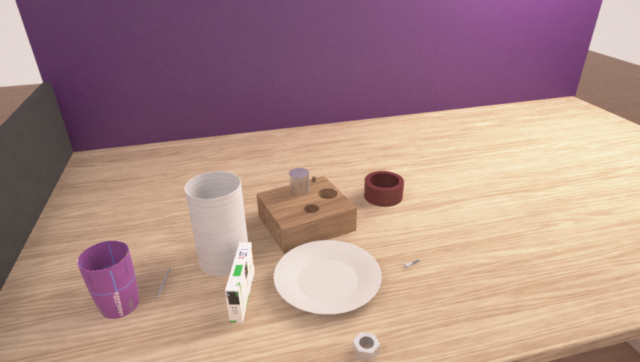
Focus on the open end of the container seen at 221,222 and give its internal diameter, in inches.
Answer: 4.1
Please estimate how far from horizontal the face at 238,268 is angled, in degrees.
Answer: 0
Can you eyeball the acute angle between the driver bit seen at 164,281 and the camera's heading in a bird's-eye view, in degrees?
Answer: 1
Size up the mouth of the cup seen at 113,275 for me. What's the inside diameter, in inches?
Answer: 3.2
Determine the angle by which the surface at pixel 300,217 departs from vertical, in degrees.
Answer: 90
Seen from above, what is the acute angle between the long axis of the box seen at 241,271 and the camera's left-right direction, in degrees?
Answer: 88
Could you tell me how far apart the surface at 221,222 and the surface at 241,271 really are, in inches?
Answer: 4.0
